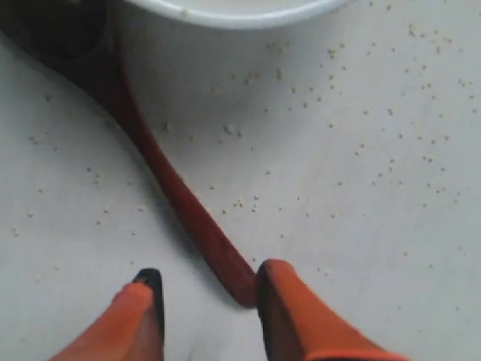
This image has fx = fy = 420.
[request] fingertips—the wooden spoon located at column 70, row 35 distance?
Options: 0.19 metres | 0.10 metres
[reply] 0.10 metres
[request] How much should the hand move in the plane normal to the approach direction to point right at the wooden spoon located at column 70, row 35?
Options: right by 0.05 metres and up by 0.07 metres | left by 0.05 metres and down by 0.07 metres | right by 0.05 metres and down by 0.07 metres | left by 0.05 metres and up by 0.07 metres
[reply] left by 0.05 metres and up by 0.07 metres
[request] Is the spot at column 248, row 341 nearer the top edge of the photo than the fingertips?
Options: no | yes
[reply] no
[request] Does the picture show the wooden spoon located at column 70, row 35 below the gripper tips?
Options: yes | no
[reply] no
